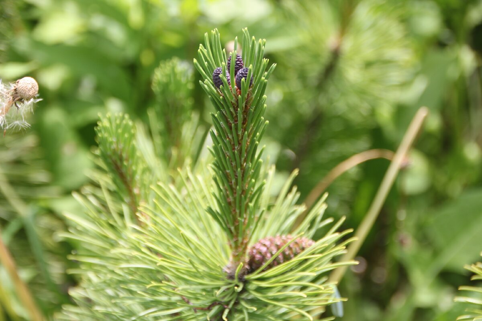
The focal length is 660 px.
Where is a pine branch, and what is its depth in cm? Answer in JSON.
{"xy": [236, 135], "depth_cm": 26.6}
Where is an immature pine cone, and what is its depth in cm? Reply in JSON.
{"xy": [274, 247], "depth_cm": 29.3}
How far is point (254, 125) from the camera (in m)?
0.269
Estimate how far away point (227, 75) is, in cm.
25.8
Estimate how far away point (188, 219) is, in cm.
30.6
